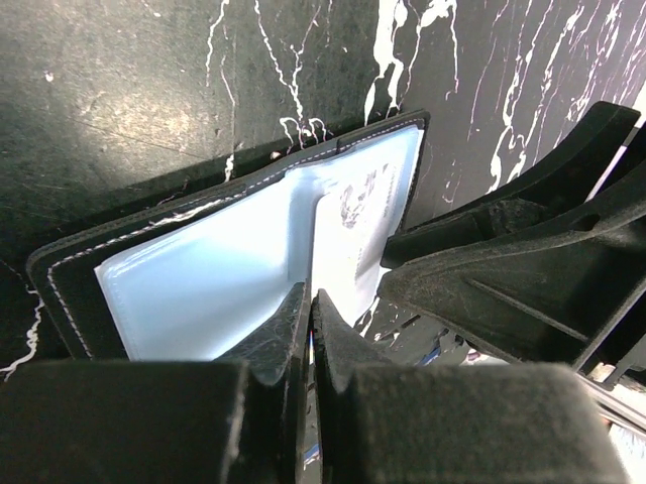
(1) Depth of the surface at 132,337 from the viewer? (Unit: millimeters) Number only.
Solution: 115
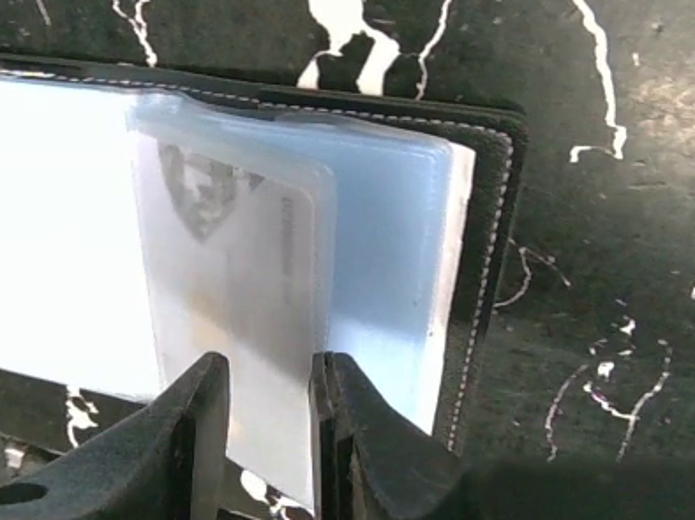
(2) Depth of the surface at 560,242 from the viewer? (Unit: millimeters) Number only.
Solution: 160
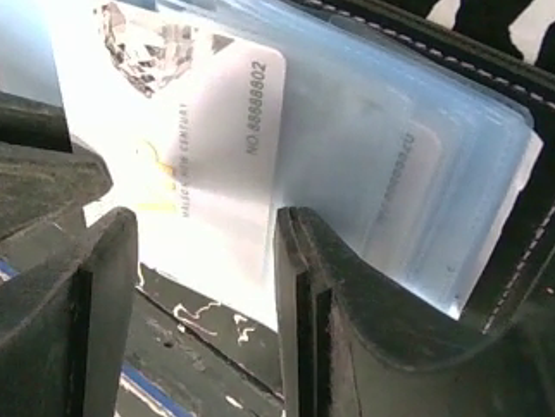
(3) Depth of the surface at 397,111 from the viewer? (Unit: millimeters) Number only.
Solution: 118
